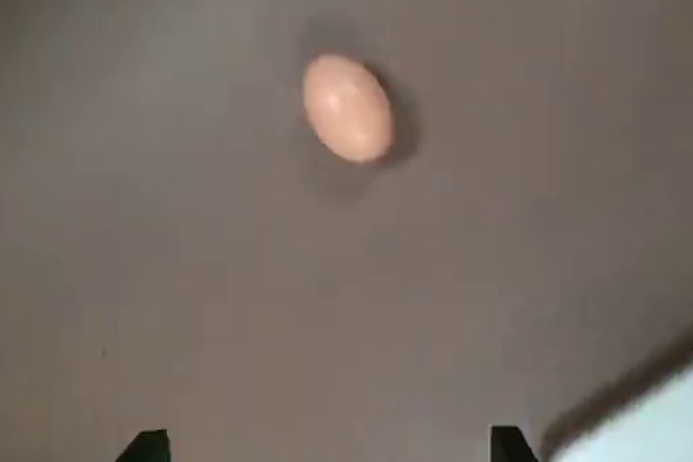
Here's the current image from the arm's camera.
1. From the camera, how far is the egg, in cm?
Depth: 26.8 cm.
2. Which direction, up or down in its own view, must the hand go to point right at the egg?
Up in the wrist-cam view.
